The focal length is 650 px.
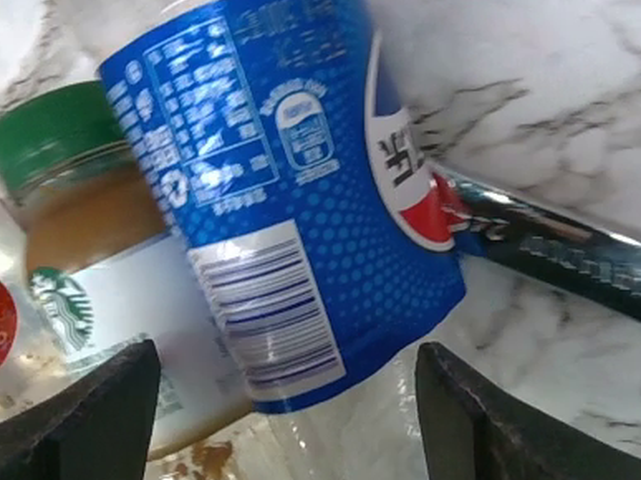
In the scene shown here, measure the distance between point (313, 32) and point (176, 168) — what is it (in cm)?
3.5

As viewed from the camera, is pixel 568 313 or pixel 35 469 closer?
pixel 35 469

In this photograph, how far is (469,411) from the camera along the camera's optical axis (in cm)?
10.0

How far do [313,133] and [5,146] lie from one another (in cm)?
9.3

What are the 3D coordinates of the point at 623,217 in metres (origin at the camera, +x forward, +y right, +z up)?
(0.151, 0.070, 0.005)

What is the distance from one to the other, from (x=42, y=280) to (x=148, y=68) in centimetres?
6.7

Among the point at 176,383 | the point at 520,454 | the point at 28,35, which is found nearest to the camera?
the point at 520,454

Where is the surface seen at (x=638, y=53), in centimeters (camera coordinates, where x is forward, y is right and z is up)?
(14.3, 6.9, 4.0)

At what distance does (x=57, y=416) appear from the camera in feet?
0.326

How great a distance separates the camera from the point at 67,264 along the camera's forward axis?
0.502ft

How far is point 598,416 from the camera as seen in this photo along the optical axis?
0.538 ft

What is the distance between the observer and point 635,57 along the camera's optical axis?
14.3 centimetres

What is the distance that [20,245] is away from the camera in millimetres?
165

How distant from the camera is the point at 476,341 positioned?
172mm

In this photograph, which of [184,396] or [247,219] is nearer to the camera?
[247,219]

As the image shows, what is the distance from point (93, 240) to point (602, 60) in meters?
0.122

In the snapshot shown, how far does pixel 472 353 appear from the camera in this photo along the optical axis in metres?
0.173

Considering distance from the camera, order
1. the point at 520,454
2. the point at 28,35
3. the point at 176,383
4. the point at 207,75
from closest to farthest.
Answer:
the point at 520,454, the point at 207,75, the point at 176,383, the point at 28,35

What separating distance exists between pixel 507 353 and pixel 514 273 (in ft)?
0.071

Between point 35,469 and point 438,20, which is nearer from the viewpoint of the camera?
point 35,469

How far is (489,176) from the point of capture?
0.525 ft

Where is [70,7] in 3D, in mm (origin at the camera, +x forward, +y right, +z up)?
(197, -76, 70)
